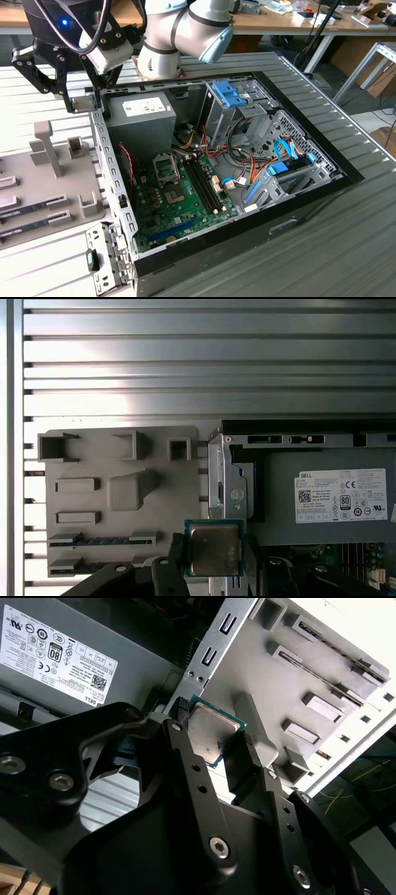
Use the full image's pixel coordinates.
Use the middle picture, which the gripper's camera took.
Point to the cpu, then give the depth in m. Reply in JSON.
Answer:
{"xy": [214, 548], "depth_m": 0.151}

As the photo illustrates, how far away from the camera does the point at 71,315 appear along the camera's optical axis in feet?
1.18

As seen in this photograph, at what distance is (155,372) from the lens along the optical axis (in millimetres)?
360

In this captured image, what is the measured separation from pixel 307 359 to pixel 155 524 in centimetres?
33.3

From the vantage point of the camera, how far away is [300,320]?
0.36 meters

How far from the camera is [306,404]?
0.36m

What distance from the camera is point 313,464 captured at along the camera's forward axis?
0.20 m

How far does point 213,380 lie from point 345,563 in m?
0.32

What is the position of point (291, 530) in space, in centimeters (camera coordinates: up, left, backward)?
(-6.6, -7.6, -20.0)

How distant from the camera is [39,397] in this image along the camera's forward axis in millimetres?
356

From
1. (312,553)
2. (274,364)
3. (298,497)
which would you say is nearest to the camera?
(298,497)

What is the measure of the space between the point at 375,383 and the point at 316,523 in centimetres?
28.7

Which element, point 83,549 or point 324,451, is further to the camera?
point 83,549

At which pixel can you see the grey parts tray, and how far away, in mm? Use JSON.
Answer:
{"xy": [179, 497], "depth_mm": 352}

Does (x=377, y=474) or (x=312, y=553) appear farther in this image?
(x=312, y=553)

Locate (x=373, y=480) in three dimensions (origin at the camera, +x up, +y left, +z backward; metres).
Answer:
(-0.024, -0.146, -0.202)

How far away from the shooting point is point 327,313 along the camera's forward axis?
14.42 inches

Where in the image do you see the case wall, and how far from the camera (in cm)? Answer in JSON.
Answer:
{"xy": [225, 478], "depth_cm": 18.5}

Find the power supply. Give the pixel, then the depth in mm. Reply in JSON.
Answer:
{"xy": [328, 485], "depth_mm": 201}

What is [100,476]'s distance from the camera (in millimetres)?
348

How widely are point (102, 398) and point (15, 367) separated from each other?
0.443 ft
